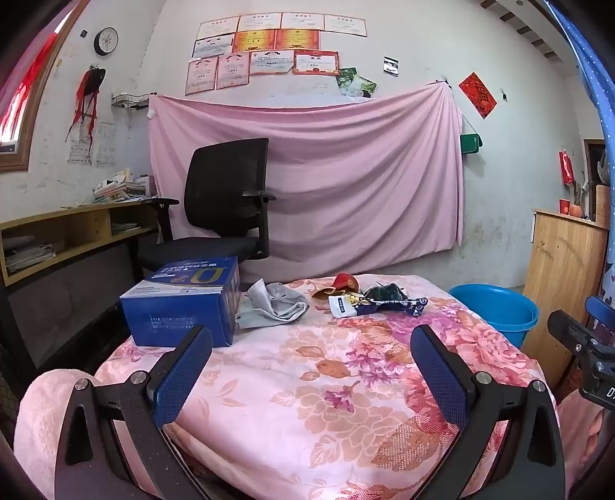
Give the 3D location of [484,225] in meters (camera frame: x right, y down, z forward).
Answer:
(1.304, -0.246, 1.380)

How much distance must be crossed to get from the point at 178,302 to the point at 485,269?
6.471ft

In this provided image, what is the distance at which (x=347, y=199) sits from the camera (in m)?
1.226

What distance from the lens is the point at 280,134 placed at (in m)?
1.090

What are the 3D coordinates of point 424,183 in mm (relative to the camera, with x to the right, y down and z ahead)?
(675, -440, 1210)

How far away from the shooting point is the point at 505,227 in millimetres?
1397

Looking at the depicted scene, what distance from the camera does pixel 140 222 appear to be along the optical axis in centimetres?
97.3

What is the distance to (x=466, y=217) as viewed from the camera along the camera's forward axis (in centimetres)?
135.4

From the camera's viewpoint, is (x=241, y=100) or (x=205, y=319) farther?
(x=241, y=100)

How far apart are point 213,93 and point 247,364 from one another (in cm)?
144.0

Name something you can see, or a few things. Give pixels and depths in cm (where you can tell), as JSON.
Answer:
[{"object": "floral cloth", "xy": [308, 385], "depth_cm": 19.5}, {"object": "blue carton", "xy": [185, 304], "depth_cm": 24.4}, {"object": "black office chair", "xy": [227, 208], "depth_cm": 104.8}, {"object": "blue plastic basin", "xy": [496, 310], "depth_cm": 51.2}, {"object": "crumpled grey cloth", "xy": [275, 306], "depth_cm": 32.2}, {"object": "wooden cabinet", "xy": [565, 285]}]

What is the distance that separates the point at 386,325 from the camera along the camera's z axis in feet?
0.963

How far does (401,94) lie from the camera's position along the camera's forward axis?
1092 mm

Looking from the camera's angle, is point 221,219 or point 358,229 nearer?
point 221,219

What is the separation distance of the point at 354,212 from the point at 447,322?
996 millimetres

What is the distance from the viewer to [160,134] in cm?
98.0

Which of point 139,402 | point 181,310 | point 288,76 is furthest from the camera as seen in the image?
point 288,76

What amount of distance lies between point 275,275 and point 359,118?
3.241 feet
